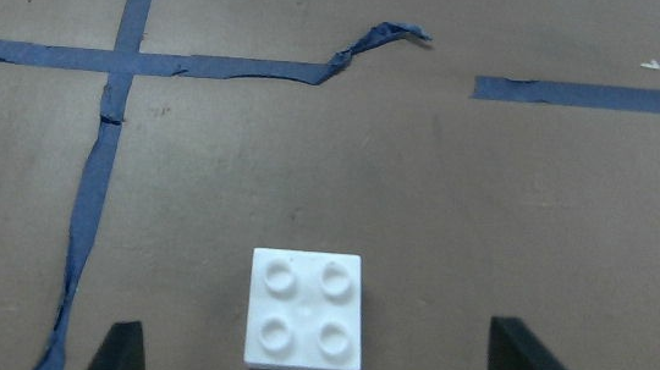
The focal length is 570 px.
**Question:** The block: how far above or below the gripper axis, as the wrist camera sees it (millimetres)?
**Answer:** You need 12 millimeters up.

